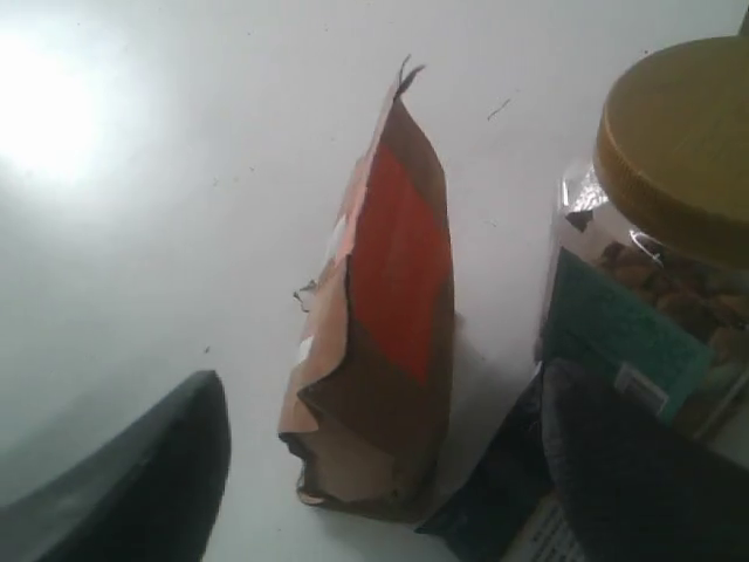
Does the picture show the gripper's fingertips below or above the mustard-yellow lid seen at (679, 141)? below
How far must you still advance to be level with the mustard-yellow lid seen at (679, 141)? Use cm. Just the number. 7.6
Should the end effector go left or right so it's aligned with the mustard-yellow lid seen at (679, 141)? right
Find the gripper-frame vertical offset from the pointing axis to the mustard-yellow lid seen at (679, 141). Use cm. 4.4 up
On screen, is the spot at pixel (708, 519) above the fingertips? no
